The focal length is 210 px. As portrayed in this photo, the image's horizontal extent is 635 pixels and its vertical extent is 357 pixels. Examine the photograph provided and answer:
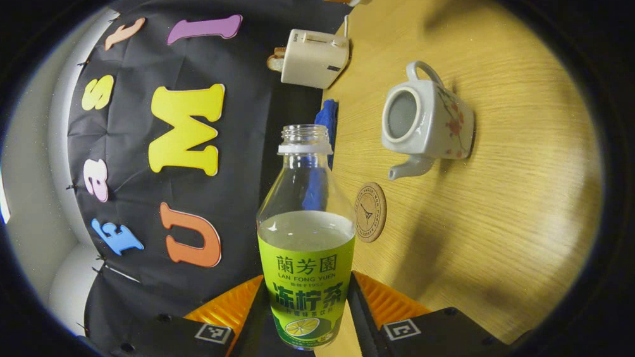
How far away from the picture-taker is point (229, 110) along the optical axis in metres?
0.586

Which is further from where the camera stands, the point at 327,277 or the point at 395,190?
the point at 395,190

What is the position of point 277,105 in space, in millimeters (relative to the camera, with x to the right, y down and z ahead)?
(-126, -273, 617)

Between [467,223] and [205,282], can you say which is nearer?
[467,223]

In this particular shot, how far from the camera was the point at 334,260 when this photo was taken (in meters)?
0.096

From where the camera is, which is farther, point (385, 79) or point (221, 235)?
point (221, 235)

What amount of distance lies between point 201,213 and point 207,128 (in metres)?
0.346

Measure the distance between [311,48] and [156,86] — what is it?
0.604 metres

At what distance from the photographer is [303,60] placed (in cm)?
39.2

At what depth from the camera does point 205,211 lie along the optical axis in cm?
64.3

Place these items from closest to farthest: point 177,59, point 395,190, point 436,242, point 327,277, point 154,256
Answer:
point 327,277, point 436,242, point 395,190, point 177,59, point 154,256

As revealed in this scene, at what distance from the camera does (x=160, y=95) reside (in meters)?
0.514

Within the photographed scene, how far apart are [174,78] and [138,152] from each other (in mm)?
352

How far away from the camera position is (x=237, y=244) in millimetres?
678

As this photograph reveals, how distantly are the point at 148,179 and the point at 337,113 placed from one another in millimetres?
736

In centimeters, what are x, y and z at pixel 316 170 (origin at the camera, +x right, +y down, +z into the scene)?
(0.0, -0.5, 10.9)

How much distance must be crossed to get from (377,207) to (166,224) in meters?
0.803

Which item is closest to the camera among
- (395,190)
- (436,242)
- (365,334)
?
(365,334)

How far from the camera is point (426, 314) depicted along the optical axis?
0.060 meters

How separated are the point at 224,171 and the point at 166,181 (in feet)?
0.859

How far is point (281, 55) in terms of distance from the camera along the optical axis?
440 millimetres

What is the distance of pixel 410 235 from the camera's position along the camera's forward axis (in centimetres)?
18.1

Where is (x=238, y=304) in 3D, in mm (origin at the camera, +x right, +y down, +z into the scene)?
(-42, 76, 83)
